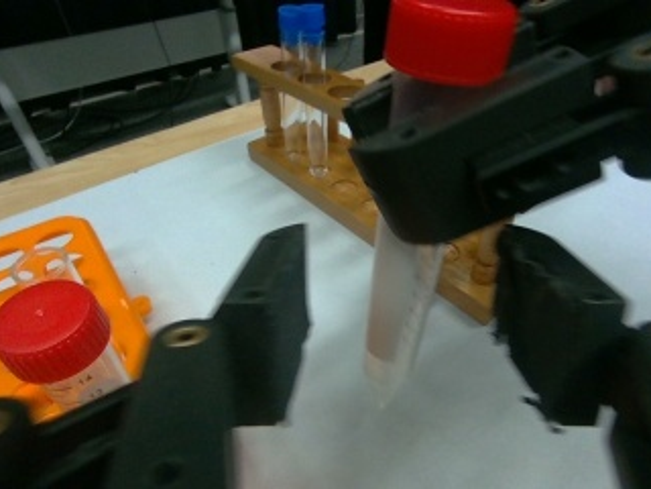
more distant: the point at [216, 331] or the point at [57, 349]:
The point at [57, 349].
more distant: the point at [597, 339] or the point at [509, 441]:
The point at [509, 441].
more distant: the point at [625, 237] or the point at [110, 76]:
The point at [110, 76].
